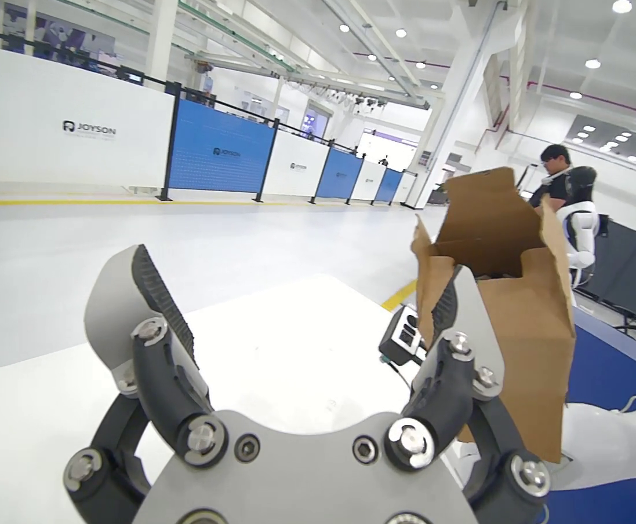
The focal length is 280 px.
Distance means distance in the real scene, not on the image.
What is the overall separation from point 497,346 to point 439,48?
7745 millimetres

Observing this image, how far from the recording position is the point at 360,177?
220.86 inches

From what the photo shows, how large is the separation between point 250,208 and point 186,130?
48.29 inches

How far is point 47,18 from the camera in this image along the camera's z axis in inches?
126.29

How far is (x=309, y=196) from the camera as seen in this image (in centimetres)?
522.1

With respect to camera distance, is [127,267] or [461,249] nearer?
[127,267]

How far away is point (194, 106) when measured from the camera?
106.82 inches

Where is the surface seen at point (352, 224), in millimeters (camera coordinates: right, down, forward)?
(573, -631, 4690)

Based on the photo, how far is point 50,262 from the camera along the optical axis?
1489 millimetres

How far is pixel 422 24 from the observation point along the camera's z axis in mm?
5220

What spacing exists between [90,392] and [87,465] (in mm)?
389

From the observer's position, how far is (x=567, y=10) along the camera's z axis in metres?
3.845

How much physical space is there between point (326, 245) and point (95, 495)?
3.329 m

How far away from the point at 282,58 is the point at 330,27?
1.236 metres

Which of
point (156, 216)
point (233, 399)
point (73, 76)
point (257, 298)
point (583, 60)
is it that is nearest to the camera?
point (233, 399)

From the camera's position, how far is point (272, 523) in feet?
0.157

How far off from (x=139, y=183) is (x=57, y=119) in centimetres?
84.5

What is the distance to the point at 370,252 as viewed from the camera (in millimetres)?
3672

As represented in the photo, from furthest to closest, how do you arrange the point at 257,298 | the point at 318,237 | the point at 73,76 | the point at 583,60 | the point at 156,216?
the point at 583,60
the point at 318,237
the point at 156,216
the point at 73,76
the point at 257,298

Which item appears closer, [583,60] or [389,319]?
[389,319]

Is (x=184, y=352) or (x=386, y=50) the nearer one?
(x=184, y=352)

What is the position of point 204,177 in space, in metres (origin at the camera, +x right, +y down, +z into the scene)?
(-1.353, -1.008, 3.207)

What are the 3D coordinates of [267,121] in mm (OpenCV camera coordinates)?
(-674, -1882, 3626)
